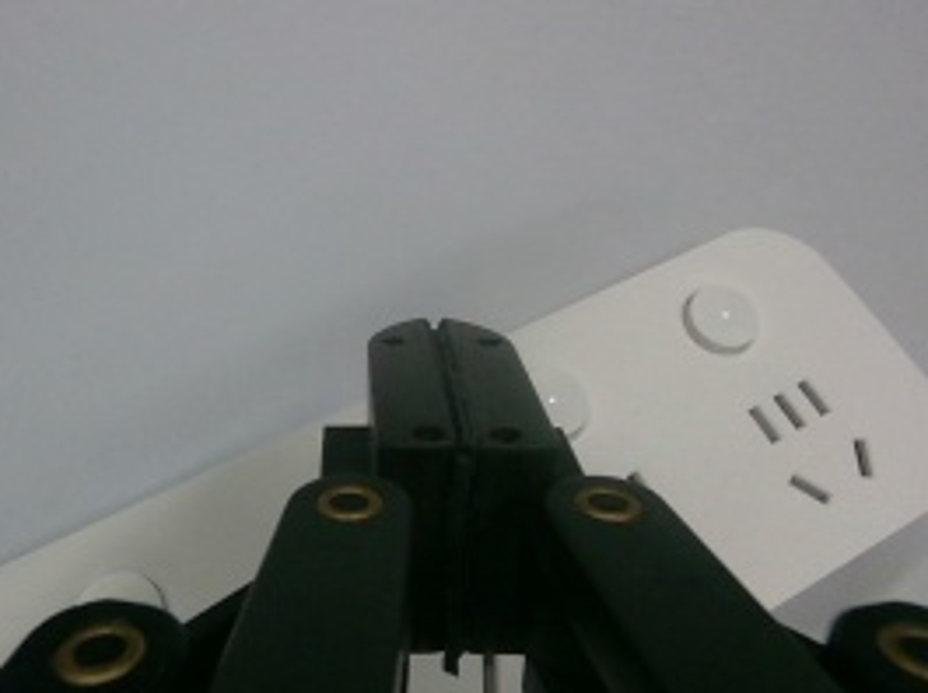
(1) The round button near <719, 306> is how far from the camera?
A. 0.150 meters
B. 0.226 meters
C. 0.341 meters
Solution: A
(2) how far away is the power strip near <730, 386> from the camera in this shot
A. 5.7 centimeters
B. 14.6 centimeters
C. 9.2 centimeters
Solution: B
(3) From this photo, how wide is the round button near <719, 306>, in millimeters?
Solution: 14 millimeters.
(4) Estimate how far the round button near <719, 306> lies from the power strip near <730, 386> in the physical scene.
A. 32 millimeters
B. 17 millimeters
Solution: B
